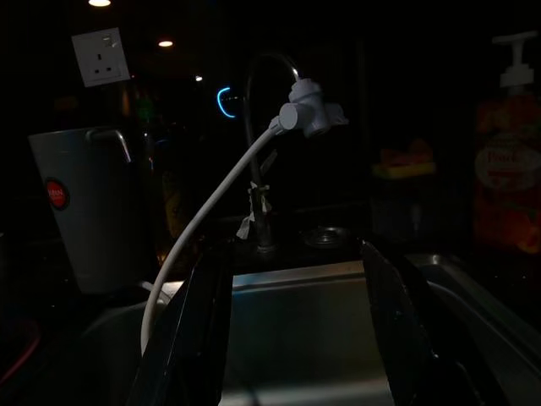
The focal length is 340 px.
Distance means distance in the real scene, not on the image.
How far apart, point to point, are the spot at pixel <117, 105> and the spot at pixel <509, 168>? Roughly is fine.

I get 60 centimetres.

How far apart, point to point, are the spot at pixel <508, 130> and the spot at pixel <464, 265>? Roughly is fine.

I get 18 centimetres.

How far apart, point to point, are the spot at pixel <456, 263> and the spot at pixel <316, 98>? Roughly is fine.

I get 31 centimetres.

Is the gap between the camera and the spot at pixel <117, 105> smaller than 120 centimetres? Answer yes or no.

yes

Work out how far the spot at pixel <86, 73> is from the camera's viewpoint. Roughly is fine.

Approximately 58 centimetres.

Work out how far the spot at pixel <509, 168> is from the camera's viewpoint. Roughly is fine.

That's 43 centimetres.

